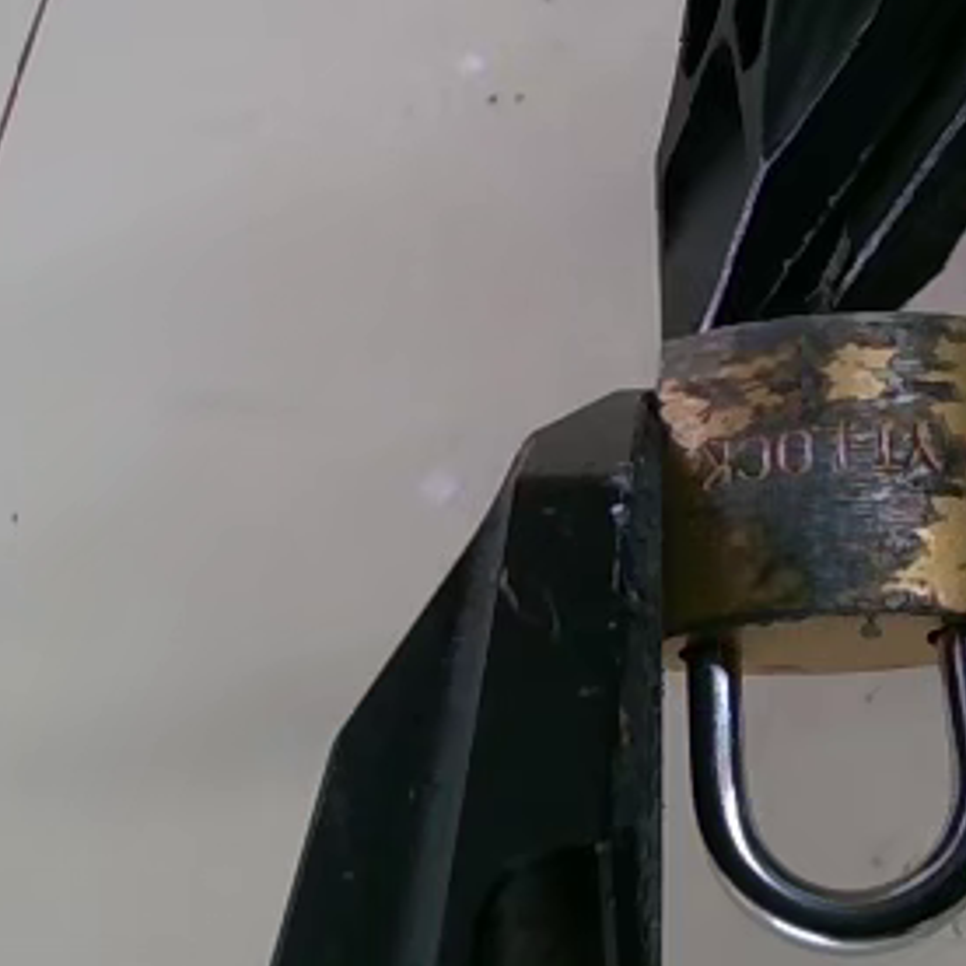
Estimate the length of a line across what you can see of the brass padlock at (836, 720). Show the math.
Actual size ≈ 4.0 cm
Opposite edges: (830, 316), (840, 946)
Size in pixels = sqrt((840 - 830)^2 + (946 - 316)^2) = 630 px
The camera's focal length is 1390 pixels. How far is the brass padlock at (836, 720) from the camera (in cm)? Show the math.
Depth = focal length * actual size / size in pixels = 1390 * 4.0 / 630 = 8.8 cm
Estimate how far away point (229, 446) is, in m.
0.220
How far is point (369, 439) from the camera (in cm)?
21.5
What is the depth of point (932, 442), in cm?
9.2
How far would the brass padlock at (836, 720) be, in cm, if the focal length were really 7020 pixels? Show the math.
Depth = focal length * actual size / size in pixels = 7020 * 4.0 / 630 = 44.6 cm
